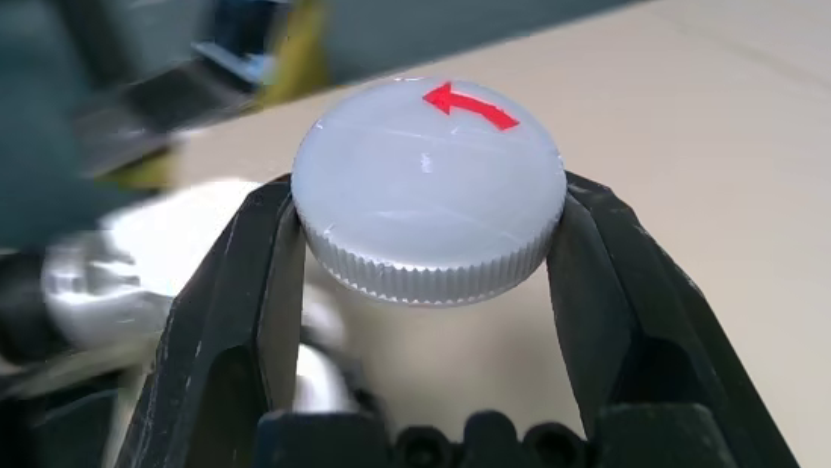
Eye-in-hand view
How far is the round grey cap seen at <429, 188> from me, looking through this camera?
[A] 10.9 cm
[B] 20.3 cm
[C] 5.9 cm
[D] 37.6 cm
A
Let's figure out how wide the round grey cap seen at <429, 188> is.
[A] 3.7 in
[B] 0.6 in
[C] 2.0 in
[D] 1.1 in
C
